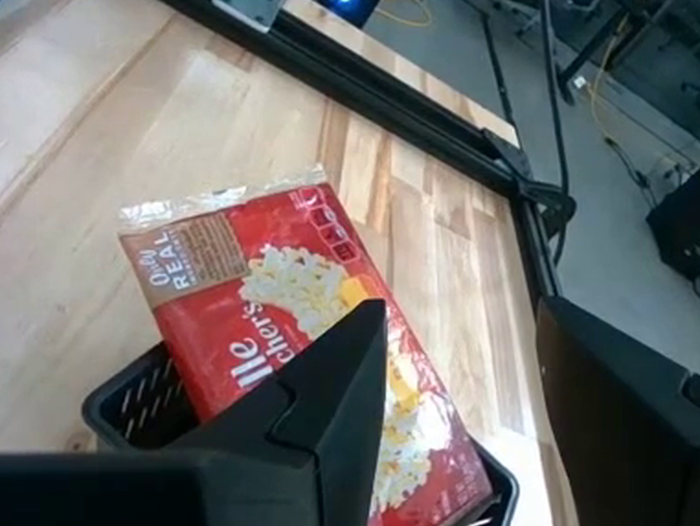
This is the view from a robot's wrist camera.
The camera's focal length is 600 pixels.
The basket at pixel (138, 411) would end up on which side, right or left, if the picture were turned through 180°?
right
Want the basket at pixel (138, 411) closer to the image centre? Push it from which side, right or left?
left
